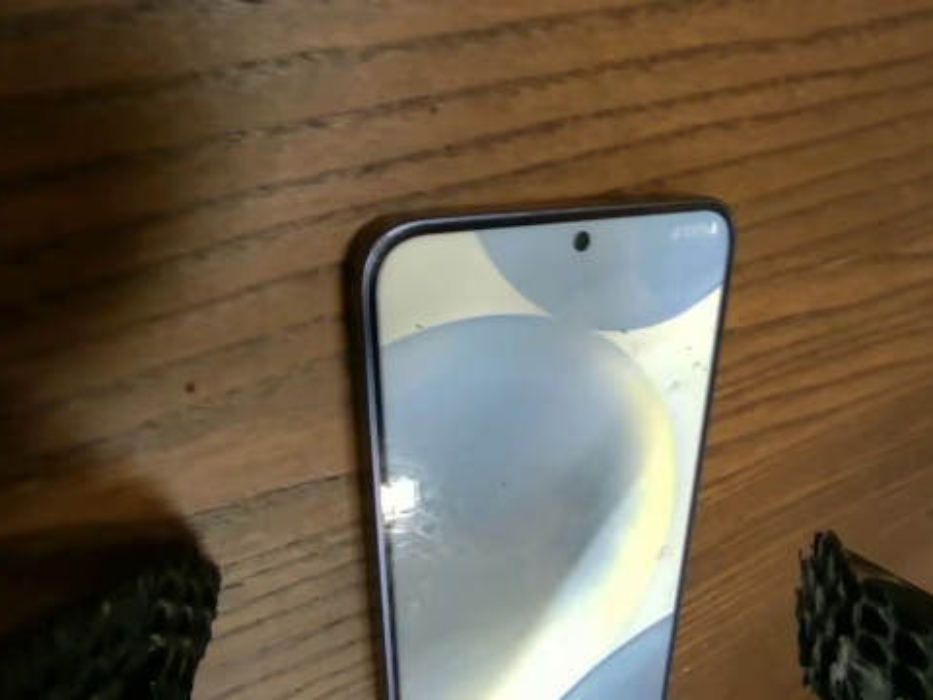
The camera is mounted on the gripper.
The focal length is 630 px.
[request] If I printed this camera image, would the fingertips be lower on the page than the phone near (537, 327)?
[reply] Yep.
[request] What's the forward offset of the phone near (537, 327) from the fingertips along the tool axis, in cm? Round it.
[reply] Roughly 3 centimeters ahead of the tips.
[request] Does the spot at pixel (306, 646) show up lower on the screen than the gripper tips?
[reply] Yep.
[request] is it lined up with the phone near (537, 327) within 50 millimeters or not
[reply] Yep
